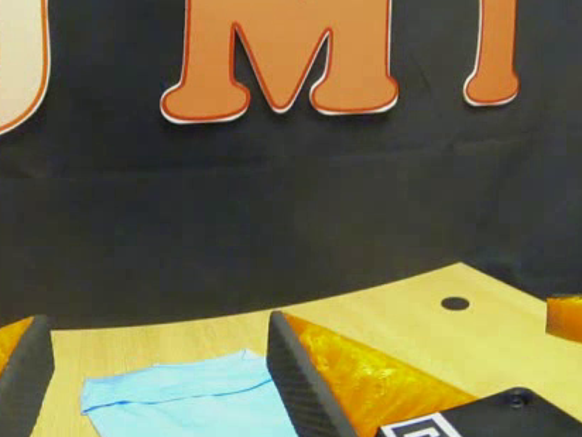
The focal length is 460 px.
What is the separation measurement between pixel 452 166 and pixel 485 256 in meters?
0.277

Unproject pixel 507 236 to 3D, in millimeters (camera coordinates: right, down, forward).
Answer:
(486, 67, 927)

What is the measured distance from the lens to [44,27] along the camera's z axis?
0.445m

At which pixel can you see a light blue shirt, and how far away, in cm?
[187,426], 49.6 cm

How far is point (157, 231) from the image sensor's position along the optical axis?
631 mm

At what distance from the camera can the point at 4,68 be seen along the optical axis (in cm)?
44.9

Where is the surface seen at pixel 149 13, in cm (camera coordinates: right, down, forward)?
(-16.8, -29.0, 48.9)

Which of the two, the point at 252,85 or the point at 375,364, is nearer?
the point at 375,364

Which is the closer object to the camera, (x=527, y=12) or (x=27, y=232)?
(x=27, y=232)

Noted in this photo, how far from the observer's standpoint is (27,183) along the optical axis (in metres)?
0.529

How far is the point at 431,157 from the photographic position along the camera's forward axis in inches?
29.71

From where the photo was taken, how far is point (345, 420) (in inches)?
4.02

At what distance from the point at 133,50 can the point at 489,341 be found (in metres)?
0.726

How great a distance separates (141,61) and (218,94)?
0.112 m

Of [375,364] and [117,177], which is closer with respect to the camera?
[375,364]

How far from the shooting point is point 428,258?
0.859 meters

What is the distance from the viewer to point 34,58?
0.458 metres

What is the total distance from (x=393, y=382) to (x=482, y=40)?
0.761m
